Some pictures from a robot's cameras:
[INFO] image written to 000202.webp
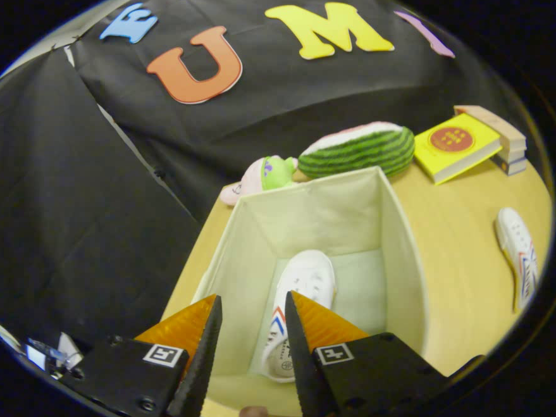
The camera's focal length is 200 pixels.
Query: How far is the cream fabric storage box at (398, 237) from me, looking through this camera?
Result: 179 mm
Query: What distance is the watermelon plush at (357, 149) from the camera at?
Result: 372 mm
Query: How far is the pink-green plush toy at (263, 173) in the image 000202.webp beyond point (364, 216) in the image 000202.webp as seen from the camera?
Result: 175 mm
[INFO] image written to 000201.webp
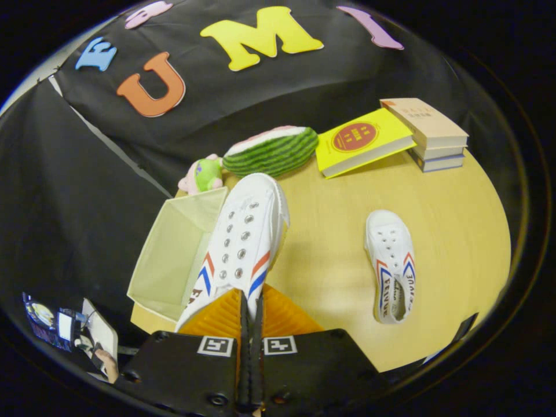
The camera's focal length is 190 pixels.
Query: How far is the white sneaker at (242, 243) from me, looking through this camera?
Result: 140 mm
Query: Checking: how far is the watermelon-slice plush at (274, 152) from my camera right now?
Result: 460 mm
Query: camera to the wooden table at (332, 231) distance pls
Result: 380 mm
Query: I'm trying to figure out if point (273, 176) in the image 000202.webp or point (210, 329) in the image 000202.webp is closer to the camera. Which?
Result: point (210, 329) in the image 000202.webp
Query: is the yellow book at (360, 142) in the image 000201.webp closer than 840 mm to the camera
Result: yes
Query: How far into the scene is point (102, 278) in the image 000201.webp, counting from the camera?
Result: 583 mm
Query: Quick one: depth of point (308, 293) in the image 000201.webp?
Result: 304 mm
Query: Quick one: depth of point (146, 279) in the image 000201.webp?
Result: 302 mm
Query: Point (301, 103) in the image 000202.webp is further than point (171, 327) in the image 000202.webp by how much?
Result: 471 mm
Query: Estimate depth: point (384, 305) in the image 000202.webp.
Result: 215 mm
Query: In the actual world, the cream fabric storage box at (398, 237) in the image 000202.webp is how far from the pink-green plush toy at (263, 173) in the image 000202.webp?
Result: 320 mm
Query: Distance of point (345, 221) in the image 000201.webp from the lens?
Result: 386 mm
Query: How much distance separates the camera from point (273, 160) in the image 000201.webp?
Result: 477 mm
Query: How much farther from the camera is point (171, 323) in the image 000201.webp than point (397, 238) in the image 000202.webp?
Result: 179 mm
